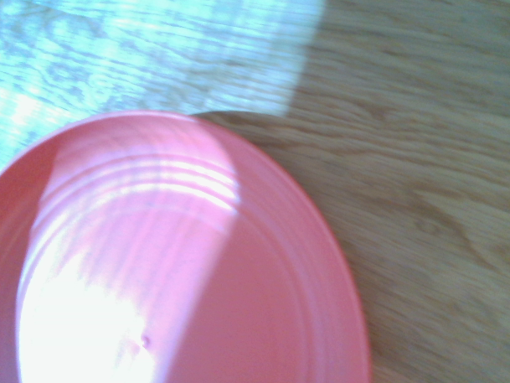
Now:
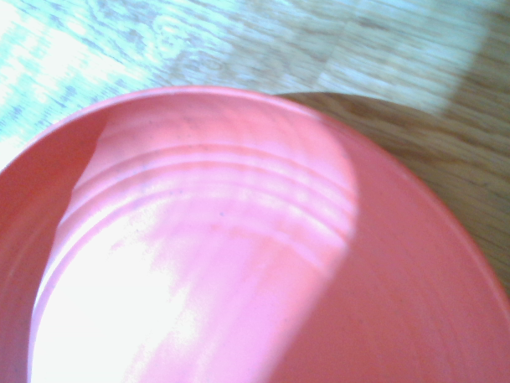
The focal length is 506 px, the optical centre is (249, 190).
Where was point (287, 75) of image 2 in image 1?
[184, 103]
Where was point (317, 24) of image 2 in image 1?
[200, 67]
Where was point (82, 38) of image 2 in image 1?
[38, 97]
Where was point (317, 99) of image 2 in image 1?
[206, 116]
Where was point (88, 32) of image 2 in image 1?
[42, 92]
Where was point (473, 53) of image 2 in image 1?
[299, 73]
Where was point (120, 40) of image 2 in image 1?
[66, 95]
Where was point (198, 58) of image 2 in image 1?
[122, 100]
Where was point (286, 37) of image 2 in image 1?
[180, 78]
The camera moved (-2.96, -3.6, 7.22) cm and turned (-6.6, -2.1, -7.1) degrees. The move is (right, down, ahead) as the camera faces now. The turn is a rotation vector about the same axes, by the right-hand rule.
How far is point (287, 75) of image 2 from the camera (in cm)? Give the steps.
Match in image 1: (184, 103)
Lens distortion: small
Corrected for the turn = (184, 103) rotated by (6.6, 2.1, 7.1) degrees = (216, 36)
Disparity in x = 216 - 287 = -71 px
Pixels from centre = 216 - 249 = -33 px
Depth = (focal length · move right - pixels from centre · move ahead) / disparity = (506 · (-2.96) - (-33) · 7.22) / (-71) = (-1497.76 - (-238.26)) / (-71) = -1259.5 / (-71) = 17.7 cm
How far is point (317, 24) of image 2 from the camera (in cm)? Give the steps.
Match in image 1: (200, 67)
Lens distortion: small
Corrected for the turn = (200, 67) rotated by (6.6, 2.1, 7.1) degrees = (237, 0)
Disparity in x = 237 - 317 = -80 px
Pixels from centre = 237 - 249 = -12 px
Depth = (focal length · move right - pixels from centre · move ahead) / disparity = (506 · (-2.96) - (-12) · 7.22) / (-80) = (-1497.76 - (-86.64)) / (-80) = -1411.12 / (-80) = 17.6 cm
